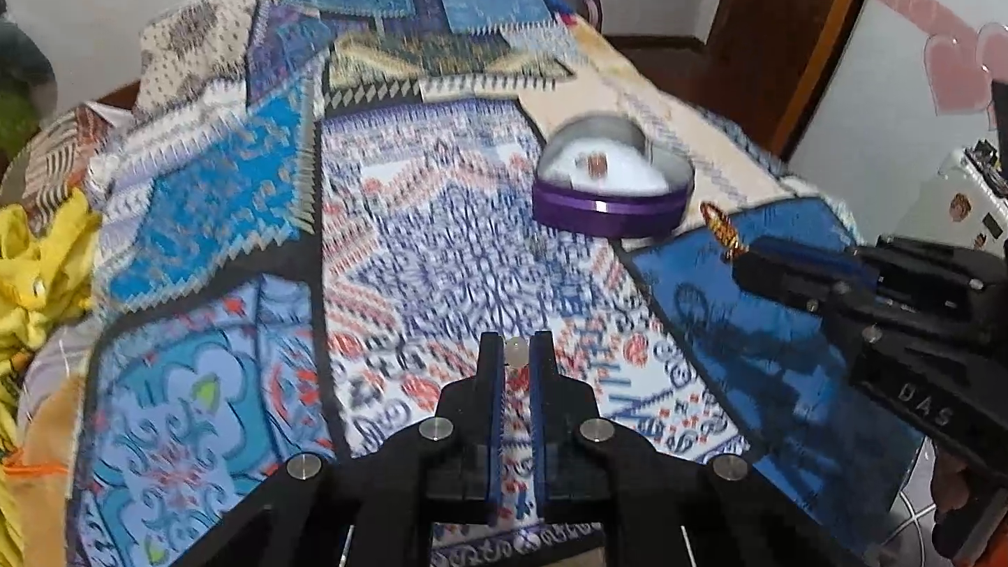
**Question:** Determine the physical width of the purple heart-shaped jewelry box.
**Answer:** 9.4cm.

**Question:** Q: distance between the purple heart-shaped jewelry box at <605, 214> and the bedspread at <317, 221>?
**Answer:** 16.6cm.

